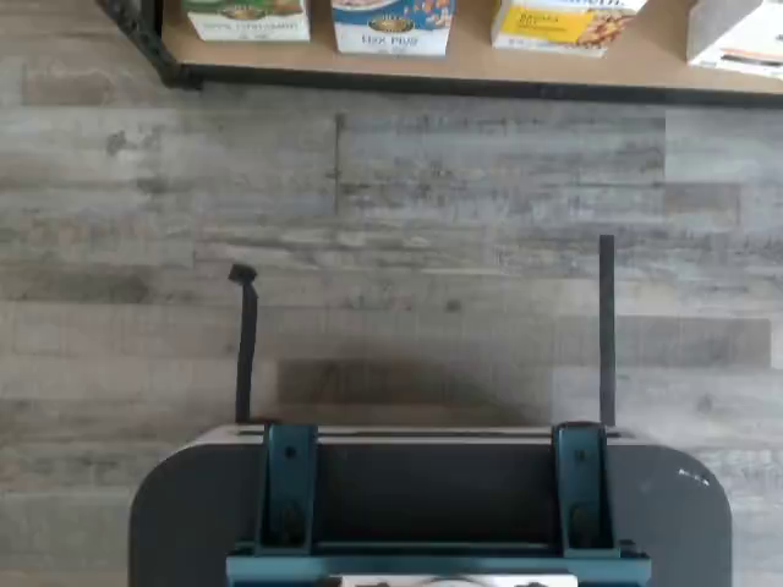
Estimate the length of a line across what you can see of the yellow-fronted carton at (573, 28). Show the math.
Actual span ≈ 14.0 cm
Edge pixels: (493, 28), (624, 28)
Span in the image = 624 - 493 = 131 px
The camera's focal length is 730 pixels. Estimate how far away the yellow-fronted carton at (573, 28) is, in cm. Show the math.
Distance = focal length × actual span / span in the image = 730 × 14.0 / 131 = 78.0 cm
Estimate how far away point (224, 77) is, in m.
0.918
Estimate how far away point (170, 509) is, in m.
0.624
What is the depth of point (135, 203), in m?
0.944
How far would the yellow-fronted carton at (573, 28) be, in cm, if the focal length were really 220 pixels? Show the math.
Distance = focal length × actual span / span in the image = 220 × 14.0 / 131 = 23.5 cm
